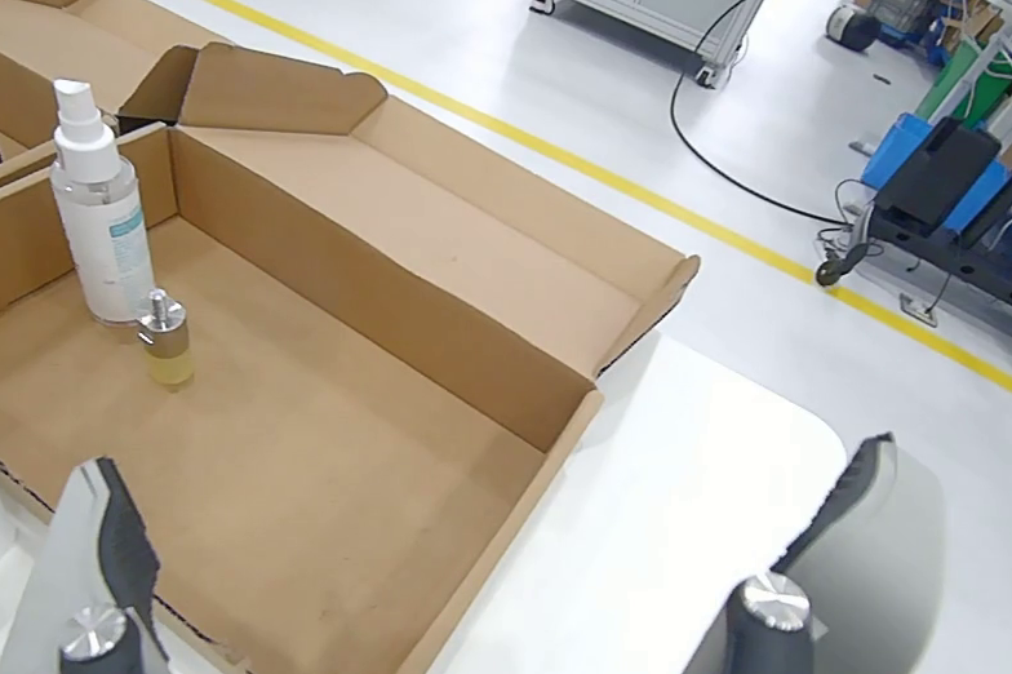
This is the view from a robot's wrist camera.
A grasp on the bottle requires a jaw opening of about 41 millimetres.
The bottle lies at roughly 314 millimetres from the camera.
